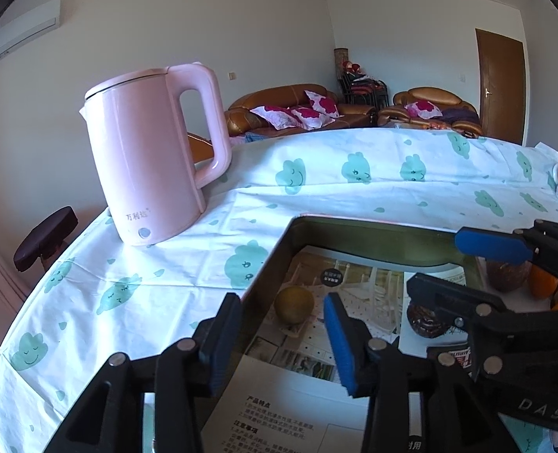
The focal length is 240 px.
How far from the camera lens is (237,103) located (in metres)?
2.352

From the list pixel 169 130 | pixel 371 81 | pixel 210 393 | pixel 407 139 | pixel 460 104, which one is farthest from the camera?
pixel 371 81

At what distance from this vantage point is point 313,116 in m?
2.337

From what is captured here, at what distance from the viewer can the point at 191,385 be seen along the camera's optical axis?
59 millimetres

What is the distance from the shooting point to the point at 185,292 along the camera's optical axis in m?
0.204

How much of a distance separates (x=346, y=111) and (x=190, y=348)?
344.0 cm

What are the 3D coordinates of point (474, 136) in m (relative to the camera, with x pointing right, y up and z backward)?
(2.474, 1.190, -2.128)

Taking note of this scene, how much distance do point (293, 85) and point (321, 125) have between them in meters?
0.942

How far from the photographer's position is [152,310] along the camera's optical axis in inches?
7.48

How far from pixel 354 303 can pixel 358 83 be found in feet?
13.312

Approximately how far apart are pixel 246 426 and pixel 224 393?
0.089 feet

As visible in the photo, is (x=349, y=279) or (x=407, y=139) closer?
(x=349, y=279)

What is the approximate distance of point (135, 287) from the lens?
22.0 centimetres

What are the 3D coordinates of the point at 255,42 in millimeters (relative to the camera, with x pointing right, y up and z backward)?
(-292, 2293, -2316)

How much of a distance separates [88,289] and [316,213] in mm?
297

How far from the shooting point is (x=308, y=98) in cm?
277.4

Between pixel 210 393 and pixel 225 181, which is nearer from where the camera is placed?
pixel 210 393

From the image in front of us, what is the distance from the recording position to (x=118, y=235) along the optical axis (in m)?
0.301

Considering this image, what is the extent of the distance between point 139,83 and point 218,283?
0.778 ft

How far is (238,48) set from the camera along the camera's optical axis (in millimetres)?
2188

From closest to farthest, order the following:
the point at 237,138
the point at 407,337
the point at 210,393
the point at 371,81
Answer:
the point at 210,393
the point at 407,337
the point at 237,138
the point at 371,81

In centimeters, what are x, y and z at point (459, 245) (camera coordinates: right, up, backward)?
(12.3, -1.1, -12.9)

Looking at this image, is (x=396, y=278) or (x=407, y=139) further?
(x=407, y=139)
